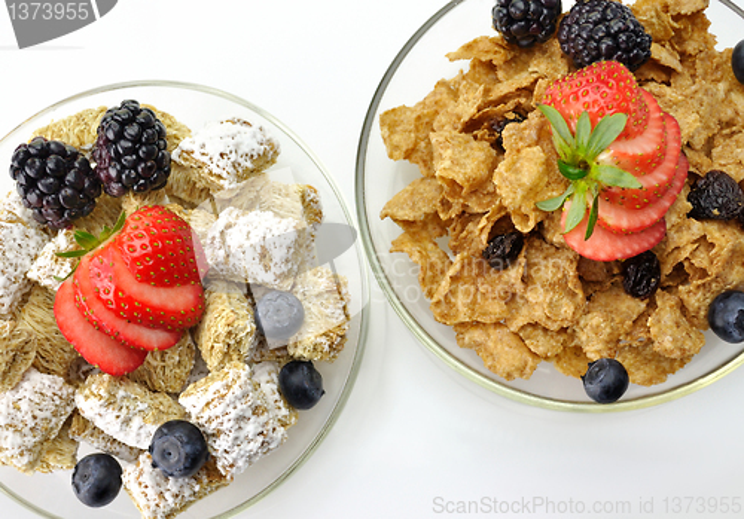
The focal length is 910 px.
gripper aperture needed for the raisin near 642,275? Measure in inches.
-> 0.4 inches.
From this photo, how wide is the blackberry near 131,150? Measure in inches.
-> 0.7 inches.
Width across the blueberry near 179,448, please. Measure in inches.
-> 0.6 inches.
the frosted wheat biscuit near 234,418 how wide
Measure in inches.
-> 1.0 inches.
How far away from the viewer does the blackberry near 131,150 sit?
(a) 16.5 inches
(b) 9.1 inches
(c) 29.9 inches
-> (b) 9.1 inches
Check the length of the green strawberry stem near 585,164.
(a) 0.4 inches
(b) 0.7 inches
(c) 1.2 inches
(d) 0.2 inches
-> (c) 1.2 inches
